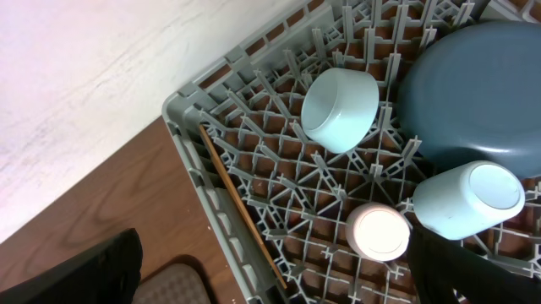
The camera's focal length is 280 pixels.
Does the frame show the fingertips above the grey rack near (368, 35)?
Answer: no
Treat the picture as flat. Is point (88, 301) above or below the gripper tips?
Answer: below
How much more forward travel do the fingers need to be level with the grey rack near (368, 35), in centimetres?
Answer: roughly 34.3 centimetres
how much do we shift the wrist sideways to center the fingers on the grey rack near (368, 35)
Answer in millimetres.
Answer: 139 millimetres right
